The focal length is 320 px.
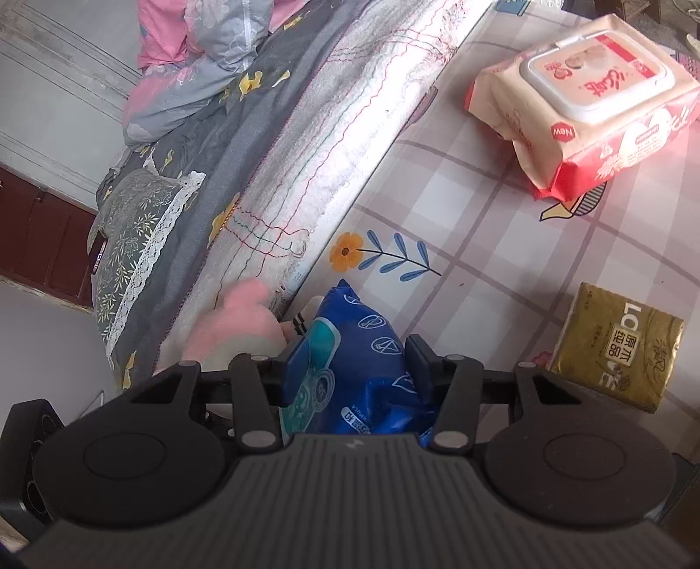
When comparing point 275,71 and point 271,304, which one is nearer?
point 271,304

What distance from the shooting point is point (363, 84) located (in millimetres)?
256

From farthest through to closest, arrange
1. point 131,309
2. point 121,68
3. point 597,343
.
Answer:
point 121,68 → point 131,309 → point 597,343

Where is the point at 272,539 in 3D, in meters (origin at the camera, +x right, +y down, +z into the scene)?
(-0.011, 0.037, 0.032)

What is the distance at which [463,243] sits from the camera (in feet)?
0.72

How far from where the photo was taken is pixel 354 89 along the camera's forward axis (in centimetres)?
25.8

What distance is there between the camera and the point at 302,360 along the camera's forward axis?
122 mm

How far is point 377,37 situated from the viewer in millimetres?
294

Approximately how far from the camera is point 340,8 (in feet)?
1.19

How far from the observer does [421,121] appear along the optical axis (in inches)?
10.40

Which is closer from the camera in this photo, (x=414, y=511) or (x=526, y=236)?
(x=414, y=511)

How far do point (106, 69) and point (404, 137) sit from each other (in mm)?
2449

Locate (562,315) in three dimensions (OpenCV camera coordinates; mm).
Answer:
(126, 29, 168)

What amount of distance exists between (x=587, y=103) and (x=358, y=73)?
0.21 m

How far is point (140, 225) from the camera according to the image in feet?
1.35

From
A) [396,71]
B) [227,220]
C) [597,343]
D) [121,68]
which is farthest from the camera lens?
[121,68]

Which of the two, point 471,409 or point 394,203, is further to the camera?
point 394,203

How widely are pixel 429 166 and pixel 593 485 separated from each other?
0.801ft

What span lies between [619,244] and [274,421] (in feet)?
0.69

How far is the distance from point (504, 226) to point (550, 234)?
0.03 meters

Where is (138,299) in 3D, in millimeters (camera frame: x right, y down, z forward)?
(-309, 46, 390)

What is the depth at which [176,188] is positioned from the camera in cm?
42.1

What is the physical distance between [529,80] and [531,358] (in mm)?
178
